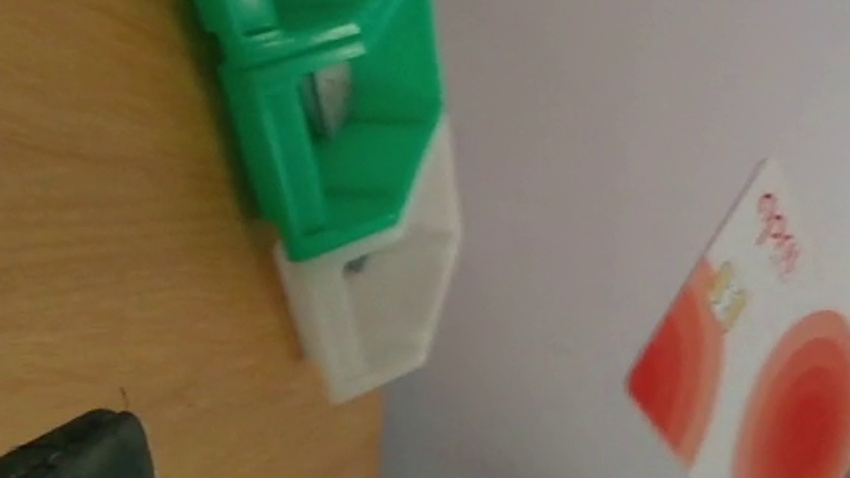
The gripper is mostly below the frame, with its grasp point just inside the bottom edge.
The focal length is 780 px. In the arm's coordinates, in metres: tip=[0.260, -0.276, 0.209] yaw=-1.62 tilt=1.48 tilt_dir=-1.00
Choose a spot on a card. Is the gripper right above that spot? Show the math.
Card: pixel (754, 382)
Spot straight below the gripper: left of the image
Offset right in the image ≈ 0.055 m
Offset up in the image ≈ 0.005 m
Image right, in the arm's axes = (cos(yaw), sin(yaw)) = (cos(-1.62), sin(-1.62)) = (-0.049, -0.999)
Image up, in the arm's axes = (-sin(yaw), cos(yaw)) = (0.999, -0.049)
Move = offset right × image right + offset up × image up = 0.055 × (-0.049, -0.999) + 0.005 × (0.999, -0.049) = (0.002, -0.055) m
New position = tip + move = (0.260, -0.276) + (0.002, -0.055) = (0.262, -0.331) m
Distance to move = √(0.002² + (-0.055)²) = 0.055 m
Lined up (within 0.02 m)? 0.055 ≥ 0.02, so no
